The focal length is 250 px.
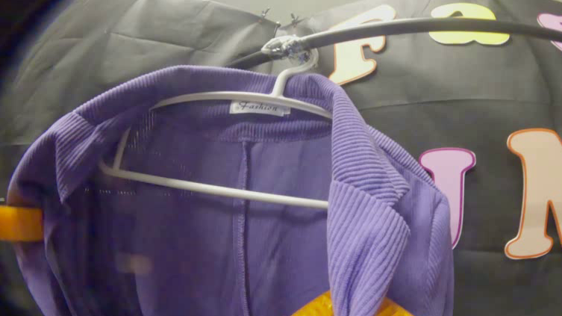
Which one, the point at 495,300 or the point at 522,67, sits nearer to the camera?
the point at 495,300

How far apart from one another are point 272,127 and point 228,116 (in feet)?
0.142

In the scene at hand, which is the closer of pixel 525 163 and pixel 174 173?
pixel 174 173

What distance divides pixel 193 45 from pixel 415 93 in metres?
0.756

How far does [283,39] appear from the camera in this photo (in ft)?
0.769

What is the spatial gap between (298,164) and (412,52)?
1.857 ft

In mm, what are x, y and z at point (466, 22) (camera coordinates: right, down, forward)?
(150, -154, 137)

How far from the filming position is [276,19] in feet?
3.133

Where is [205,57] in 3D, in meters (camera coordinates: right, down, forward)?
(-0.292, -0.407, 0.761)

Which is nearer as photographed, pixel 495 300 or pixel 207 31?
pixel 495 300

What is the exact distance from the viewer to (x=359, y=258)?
0.096m

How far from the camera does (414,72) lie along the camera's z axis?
508 millimetres

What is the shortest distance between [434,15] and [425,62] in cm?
25.8

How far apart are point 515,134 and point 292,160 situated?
0.433 m

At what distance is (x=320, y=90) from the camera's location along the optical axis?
0.206m

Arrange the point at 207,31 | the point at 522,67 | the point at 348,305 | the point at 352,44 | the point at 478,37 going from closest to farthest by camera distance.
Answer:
the point at 348,305
the point at 522,67
the point at 478,37
the point at 352,44
the point at 207,31

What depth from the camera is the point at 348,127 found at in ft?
0.467

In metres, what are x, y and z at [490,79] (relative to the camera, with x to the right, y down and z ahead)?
(0.453, -0.236, 0.367)

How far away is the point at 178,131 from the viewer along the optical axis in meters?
0.201

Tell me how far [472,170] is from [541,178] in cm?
15.5

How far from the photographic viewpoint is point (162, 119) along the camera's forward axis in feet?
0.637

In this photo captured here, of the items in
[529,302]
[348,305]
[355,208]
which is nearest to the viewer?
[348,305]

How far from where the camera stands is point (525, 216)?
26.0cm
